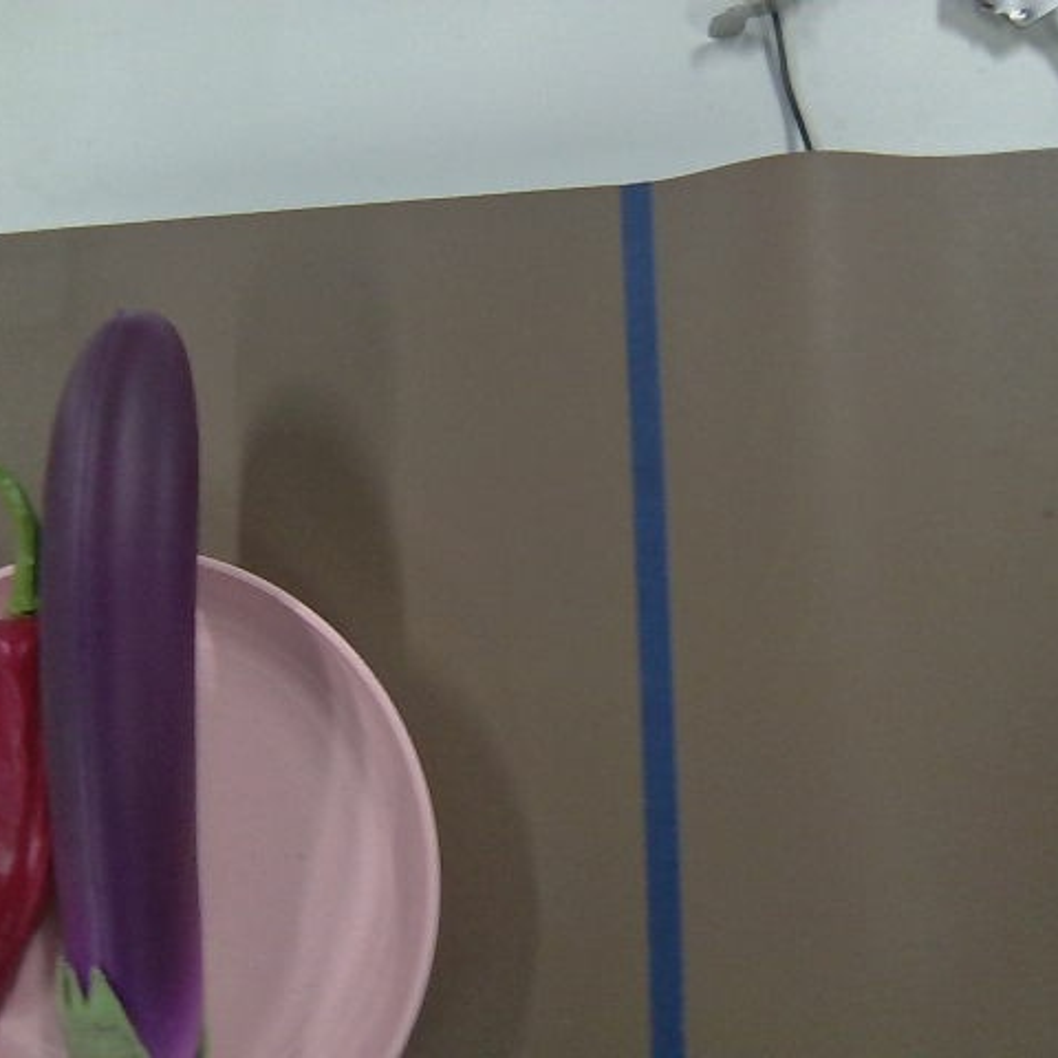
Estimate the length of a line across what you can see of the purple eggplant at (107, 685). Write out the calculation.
Physical size ≈ 3.8 cm
Endpoints: (43, 686), (195, 685)
Size in pixels = √((195 − 43)² + (686 − 685)²) = 152 px
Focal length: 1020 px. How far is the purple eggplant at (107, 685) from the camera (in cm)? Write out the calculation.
Distance = focal length × physical size ÷ size in pixels = 1020 × 3.8 ÷ 152 = 25.5 cm
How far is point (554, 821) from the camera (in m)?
0.315
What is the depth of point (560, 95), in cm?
45.1
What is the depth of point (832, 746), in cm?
31.0
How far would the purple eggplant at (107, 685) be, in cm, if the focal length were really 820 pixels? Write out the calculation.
Distance = focal length × physical size ÷ size in pixels = 820 × 3.8 ÷ 152 = 20.5 cm
